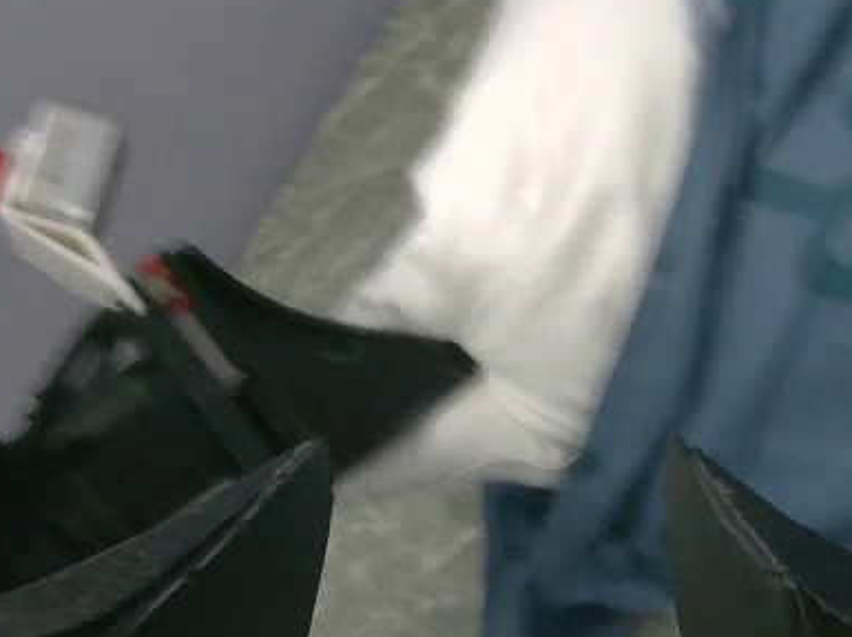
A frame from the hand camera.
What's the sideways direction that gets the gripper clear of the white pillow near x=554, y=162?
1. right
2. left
2. left
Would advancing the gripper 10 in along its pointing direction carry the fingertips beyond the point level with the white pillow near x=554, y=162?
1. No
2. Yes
2. Yes
